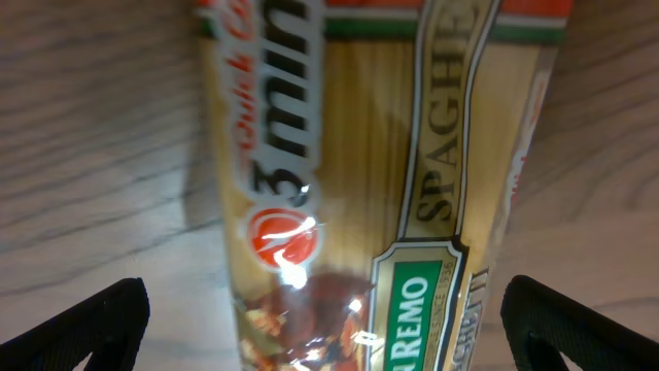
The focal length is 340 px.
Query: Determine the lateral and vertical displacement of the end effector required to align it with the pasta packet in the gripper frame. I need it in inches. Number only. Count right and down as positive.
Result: 0, -2
